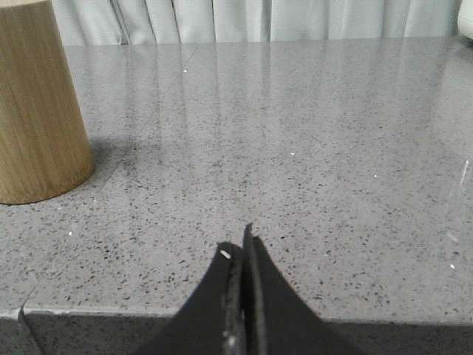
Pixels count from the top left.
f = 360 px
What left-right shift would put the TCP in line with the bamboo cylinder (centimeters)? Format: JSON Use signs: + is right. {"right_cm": -13}
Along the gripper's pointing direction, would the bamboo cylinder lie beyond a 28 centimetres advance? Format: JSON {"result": false}
